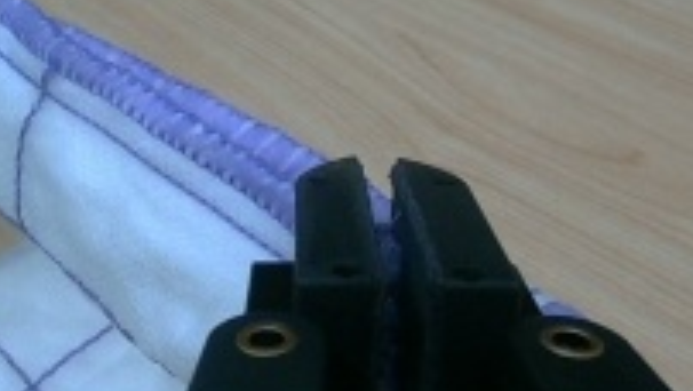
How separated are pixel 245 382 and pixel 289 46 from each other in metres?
0.229

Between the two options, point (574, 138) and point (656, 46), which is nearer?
point (574, 138)

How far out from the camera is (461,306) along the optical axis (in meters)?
0.075

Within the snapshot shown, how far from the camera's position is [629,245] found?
0.219 meters

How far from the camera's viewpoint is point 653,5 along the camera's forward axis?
0.991ft

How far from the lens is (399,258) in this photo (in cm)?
9.3

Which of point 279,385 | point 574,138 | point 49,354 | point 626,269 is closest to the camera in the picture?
point 279,385

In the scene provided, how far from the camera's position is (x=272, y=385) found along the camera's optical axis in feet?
0.212

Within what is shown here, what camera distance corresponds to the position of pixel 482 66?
0.274 meters

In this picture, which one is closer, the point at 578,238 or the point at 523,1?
the point at 578,238

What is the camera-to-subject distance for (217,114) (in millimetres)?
111

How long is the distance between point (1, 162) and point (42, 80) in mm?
19

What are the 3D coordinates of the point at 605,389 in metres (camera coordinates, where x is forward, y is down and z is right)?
(0.066, 0.017, 0.022)

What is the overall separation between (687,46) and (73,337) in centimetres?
23.7

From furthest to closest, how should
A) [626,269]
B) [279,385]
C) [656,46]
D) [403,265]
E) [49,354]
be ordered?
[656,46]
[626,269]
[49,354]
[403,265]
[279,385]

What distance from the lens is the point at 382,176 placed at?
0.774ft

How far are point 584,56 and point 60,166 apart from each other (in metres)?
0.212

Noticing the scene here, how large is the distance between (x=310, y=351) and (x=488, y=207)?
16.5cm

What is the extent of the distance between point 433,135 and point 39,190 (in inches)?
5.81

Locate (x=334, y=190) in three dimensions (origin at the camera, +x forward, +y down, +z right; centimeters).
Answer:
(9.4, -0.1, -0.2)

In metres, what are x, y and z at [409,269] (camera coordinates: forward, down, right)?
(0.087, 0.009, 0.007)

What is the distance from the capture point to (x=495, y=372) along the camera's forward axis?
3.04 inches

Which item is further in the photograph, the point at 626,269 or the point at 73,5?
the point at 73,5
